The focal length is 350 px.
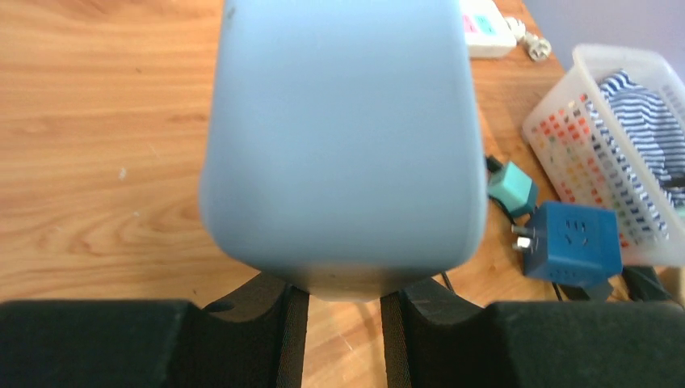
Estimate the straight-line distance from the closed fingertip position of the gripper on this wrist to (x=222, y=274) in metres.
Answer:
0.100

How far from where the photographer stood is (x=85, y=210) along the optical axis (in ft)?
0.614

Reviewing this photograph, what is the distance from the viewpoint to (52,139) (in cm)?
19.2

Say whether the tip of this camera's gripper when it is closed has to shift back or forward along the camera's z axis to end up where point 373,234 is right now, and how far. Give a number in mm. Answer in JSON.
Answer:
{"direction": "back", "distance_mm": 93}

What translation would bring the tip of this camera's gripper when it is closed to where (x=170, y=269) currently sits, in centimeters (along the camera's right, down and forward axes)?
(-10.1, 2.2, 4.7)

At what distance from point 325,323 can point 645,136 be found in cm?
55.3

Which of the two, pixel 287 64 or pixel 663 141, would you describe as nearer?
pixel 287 64

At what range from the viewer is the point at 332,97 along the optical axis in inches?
2.25

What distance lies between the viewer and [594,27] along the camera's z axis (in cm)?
60.6

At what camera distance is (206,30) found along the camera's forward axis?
27.0 cm

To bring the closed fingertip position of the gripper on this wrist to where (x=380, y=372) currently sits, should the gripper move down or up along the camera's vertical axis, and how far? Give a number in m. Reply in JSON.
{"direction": "down", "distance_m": 0.099}

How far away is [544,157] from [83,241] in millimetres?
453

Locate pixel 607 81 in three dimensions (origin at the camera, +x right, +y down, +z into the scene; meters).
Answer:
(0.343, -0.154, 0.455)

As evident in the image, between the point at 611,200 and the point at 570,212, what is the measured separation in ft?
0.317

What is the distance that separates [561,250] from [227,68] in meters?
0.314

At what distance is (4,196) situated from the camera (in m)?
0.173

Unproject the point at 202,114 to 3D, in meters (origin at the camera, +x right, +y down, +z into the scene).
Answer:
(-0.102, -0.058, 0.242)

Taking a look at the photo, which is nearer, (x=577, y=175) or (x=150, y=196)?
(x=150, y=196)

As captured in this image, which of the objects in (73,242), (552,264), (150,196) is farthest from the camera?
(552,264)

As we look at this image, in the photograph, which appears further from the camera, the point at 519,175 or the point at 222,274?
the point at 519,175

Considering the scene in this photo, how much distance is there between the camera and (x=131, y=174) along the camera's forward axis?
20.5 centimetres

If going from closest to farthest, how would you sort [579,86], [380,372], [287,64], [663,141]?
[287,64]
[380,372]
[579,86]
[663,141]

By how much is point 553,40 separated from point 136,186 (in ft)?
2.462

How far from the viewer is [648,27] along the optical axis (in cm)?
55.2

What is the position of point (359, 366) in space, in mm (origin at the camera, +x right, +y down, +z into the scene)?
(7, 111, 228)

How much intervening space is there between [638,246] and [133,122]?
0.462 metres

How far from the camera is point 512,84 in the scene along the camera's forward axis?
490 mm
